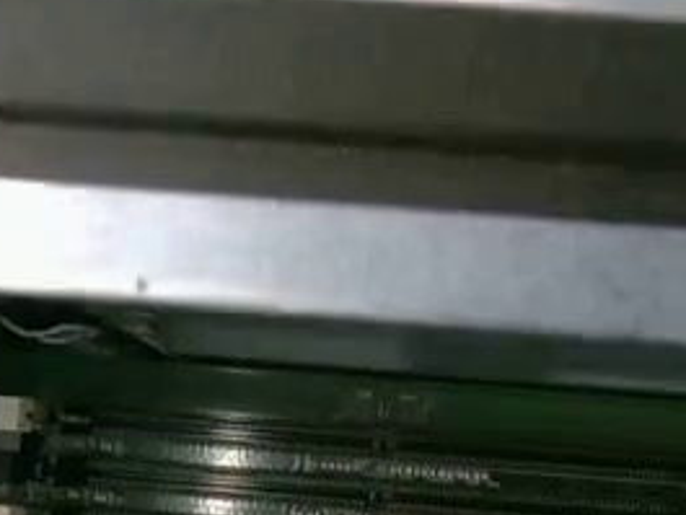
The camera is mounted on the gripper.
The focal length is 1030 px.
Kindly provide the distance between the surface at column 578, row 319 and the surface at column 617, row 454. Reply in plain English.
Around 14.7 cm.
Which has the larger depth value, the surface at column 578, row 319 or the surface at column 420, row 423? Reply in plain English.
It's the surface at column 420, row 423.
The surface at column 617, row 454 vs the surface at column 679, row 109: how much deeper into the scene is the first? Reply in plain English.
Roughly 13.7 cm.
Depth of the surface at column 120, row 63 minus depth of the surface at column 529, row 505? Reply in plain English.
Roughly -13.3 cm.
